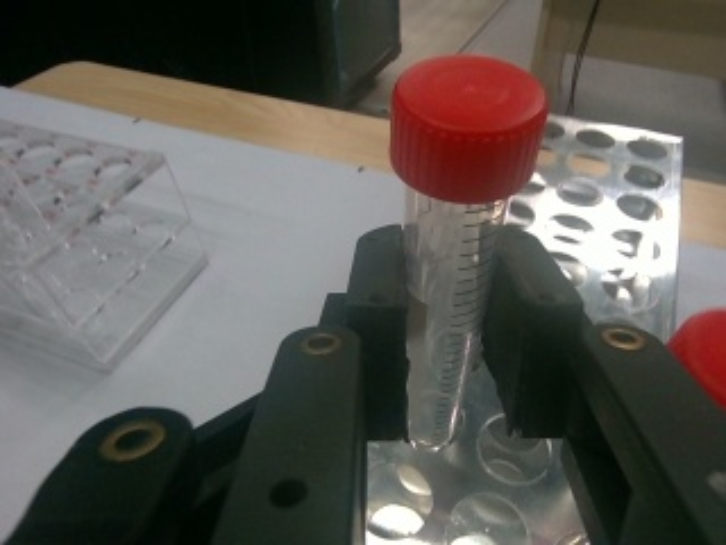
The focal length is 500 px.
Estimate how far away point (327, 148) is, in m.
0.41
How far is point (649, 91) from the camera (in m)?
1.94
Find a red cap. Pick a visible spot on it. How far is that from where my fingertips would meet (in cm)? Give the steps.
Where the fingertips would meet: pixel (446, 301), depth ≈ 11.2 cm
Red cap: pixel (470, 107), depth ≈ 5.8 cm
Ahead = object depth - fingertip depth = 5.8 - 11.2 = -5.4 cm
Right of the fingertips ≈ -0.1 cm
Down from the fingertips ≈ -2.6 cm
Straight-line distance = √(ahead² + right² + down²) = √((-5.4)² + (-0.1)² + (-2.6)²) = 6.0 cm
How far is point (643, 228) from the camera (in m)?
0.19
